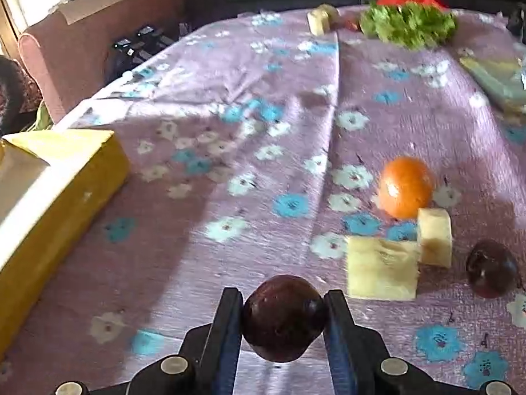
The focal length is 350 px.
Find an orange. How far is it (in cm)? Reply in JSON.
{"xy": [406, 181], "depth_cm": 17.8}
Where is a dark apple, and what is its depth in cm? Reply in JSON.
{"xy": [285, 315], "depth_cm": 10.5}
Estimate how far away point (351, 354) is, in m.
0.083
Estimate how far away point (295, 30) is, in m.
0.499
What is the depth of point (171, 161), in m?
0.293
